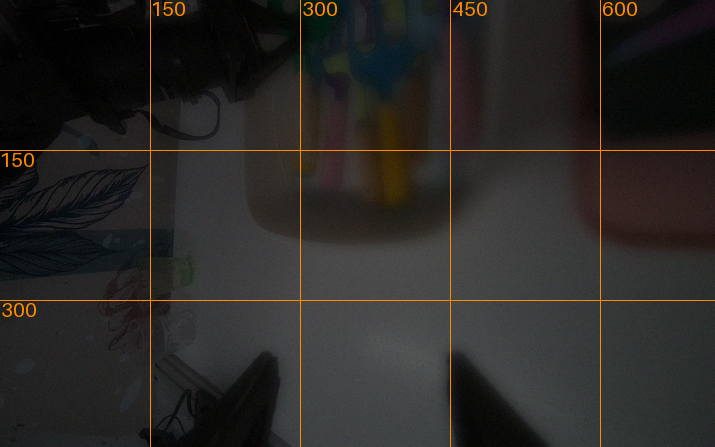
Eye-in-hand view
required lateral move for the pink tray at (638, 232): Right
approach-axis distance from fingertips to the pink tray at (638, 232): 98 mm
